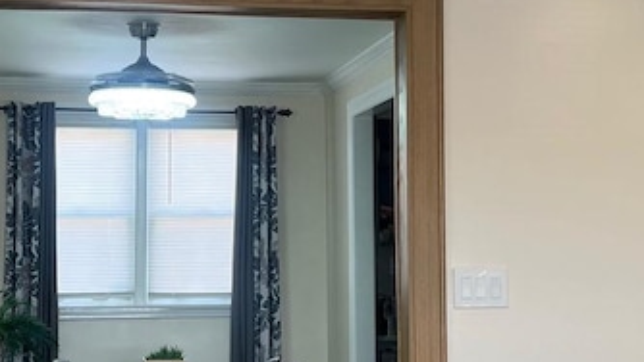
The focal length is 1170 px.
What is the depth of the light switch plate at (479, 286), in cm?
362.9
